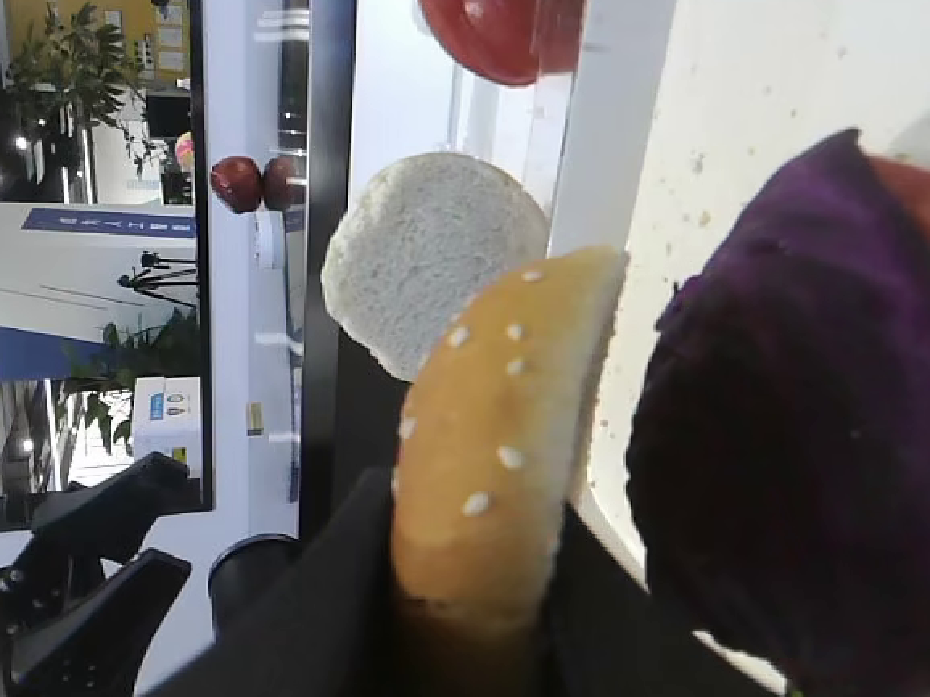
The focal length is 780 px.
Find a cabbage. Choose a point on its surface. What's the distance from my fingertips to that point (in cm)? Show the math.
Where the fingertips would meet: pixel (459, 529), depth ~ 11.9 cm
Cabbage: pixel (798, 457), depth ~ 12.1 cm
Ahead = object depth - fingertip depth = 12.1 - 11.9 = 0.2 cm
Right of the fingertips ~ 5.2 cm
Down from the fingertips ~ -1.1 cm
Straight-line distance = sqrt(ahead**2 + right**2 + down**2) = sqrt(0.2**2 + 5.2**2 + (-1.1)**2) = 5.3 cm
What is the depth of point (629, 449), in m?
0.17
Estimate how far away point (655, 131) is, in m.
0.24
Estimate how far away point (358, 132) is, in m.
0.68
